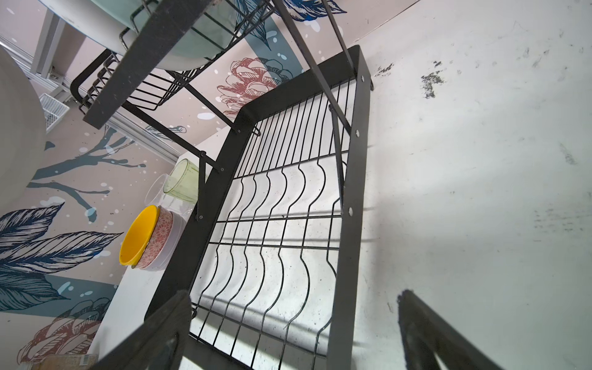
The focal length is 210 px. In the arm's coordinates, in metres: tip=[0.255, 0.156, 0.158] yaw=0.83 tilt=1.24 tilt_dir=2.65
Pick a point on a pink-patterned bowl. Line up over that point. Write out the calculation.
Pink-patterned bowl: at (162, 236)
Spot straight below the gripper: (389, 330)
Gap right in the picture ≈ -0.345 m
Gap up in the picture ≈ 0.153 m
Picture right, in the arm's axes = (cos(yaw), sin(yaw)) = (cos(0.83), sin(0.83)) = (0.675, 0.738)
Picture up, in the arm's axes = (-sin(yaw), cos(yaw)) = (-0.738, 0.675)
Move = gap right · picture right + gap up · picture up = -0.345 · (0.675, 0.738) + 0.153 · (-0.738, 0.675) = (-0.346, -0.151) m
Goal = tip + move = (0.255, 0.156) + (-0.346, -0.151) = (-0.091, 0.005) m
Distance to move = √((-0.346)² + (-0.151)²) = 0.378 m
Already lined up (within 0.02 m)? 0.378 ≥ 0.02, so no
